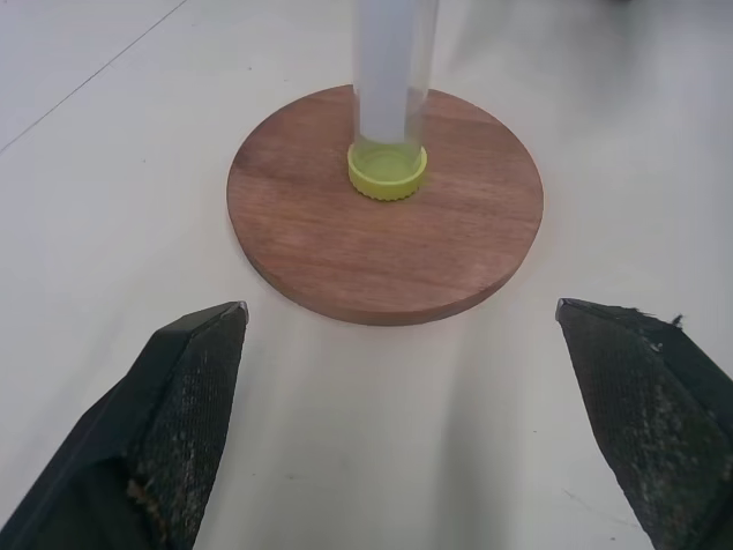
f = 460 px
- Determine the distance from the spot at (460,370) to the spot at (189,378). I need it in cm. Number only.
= 11.4
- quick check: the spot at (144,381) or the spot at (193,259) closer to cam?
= spot at (144,381)
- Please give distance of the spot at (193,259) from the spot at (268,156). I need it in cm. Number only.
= 5.8
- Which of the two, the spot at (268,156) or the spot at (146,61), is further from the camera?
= spot at (146,61)
